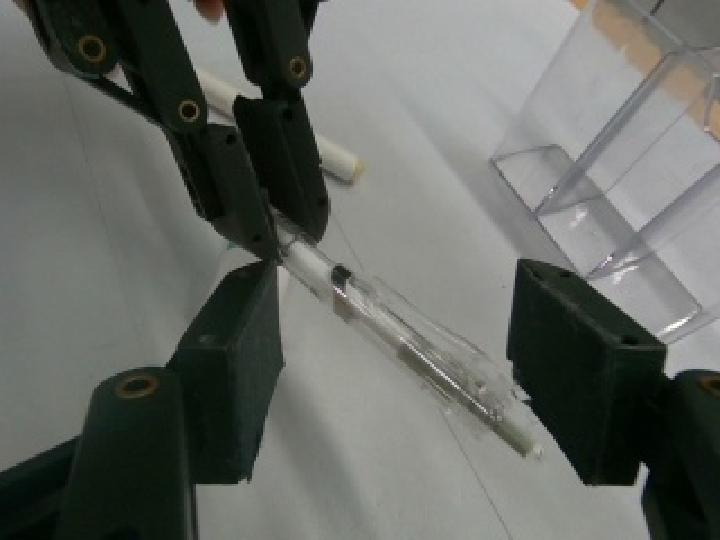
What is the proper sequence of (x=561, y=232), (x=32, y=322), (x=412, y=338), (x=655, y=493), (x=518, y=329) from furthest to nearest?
(x=561, y=232), (x=32, y=322), (x=412, y=338), (x=518, y=329), (x=655, y=493)

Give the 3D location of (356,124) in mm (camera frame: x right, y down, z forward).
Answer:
(-2, -77, 259)

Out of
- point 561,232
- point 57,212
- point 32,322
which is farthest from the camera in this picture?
point 561,232

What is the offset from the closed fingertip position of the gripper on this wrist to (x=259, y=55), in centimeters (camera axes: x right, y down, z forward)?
(-3.4, -6.4, 1.7)

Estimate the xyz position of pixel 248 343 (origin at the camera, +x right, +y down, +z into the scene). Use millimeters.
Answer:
(-18, 11, 77)

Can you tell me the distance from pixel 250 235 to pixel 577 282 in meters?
0.079

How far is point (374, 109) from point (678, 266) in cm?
16.5

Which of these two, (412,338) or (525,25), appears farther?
(525,25)

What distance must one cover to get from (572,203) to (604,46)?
0.068 m

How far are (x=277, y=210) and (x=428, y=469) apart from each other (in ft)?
0.336

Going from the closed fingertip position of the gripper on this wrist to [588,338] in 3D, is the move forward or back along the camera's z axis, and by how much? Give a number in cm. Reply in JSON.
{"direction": "back", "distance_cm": 3.6}

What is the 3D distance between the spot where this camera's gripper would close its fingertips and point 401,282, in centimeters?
9.9

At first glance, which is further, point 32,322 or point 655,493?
point 32,322

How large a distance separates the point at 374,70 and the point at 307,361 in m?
0.190

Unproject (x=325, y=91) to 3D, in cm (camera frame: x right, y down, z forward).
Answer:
(-1.9, -9.9, 26.9)

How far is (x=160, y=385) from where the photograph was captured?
0.066 m

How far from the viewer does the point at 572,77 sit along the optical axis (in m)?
0.213

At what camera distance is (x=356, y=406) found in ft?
0.576

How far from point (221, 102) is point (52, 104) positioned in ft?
0.241

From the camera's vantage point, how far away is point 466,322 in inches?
8.17

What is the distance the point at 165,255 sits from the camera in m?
0.189

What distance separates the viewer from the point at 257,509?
150 mm

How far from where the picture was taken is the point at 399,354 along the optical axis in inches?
4.85

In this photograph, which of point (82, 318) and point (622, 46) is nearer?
point (82, 318)

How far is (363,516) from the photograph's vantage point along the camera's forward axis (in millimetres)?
156

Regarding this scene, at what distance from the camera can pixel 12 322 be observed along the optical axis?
161 millimetres

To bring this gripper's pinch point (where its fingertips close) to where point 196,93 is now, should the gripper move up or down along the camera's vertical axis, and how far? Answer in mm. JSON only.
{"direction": "up", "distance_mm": 46}
